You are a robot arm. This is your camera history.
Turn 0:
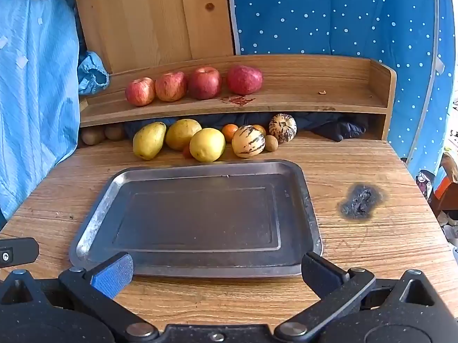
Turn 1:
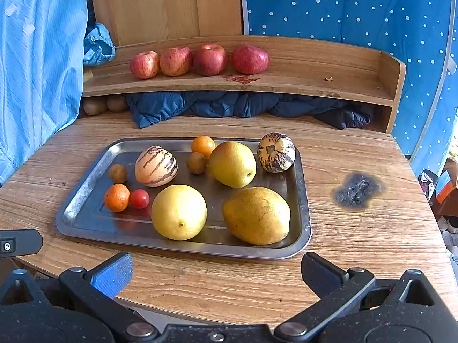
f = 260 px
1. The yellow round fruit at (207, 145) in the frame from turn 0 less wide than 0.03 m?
Nope.
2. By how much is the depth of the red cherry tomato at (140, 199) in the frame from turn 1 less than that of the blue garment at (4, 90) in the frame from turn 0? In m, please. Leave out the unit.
0.051
